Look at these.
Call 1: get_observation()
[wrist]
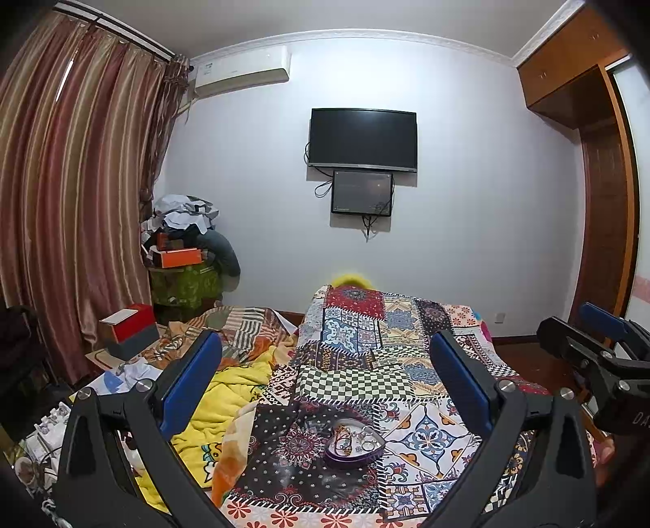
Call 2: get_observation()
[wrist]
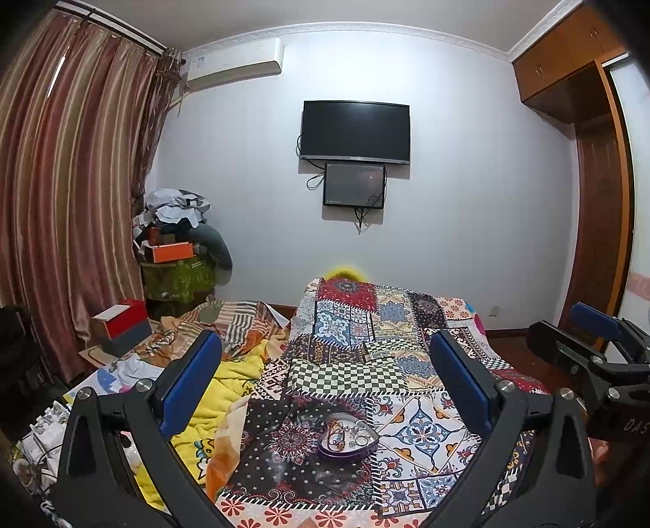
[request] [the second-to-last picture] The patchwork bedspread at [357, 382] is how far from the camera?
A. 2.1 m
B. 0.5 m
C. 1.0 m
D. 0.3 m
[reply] B. 0.5 m
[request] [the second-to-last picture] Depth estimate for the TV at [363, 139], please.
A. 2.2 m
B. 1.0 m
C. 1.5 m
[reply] C. 1.5 m
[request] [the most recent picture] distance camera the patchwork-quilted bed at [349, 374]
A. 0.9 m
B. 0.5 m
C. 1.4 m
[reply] B. 0.5 m
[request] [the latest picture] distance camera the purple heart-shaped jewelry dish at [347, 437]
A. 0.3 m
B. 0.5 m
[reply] A. 0.3 m
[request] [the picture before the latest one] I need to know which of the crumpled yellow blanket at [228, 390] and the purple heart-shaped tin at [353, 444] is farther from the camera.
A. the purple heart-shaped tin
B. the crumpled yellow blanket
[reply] B. the crumpled yellow blanket
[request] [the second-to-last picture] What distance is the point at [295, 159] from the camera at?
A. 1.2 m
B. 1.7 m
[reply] B. 1.7 m
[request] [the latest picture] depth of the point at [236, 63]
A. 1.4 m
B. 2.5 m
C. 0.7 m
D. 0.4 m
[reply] A. 1.4 m
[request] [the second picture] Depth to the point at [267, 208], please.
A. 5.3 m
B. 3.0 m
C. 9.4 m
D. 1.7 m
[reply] D. 1.7 m
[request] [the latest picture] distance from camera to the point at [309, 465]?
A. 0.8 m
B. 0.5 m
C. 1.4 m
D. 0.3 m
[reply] D. 0.3 m
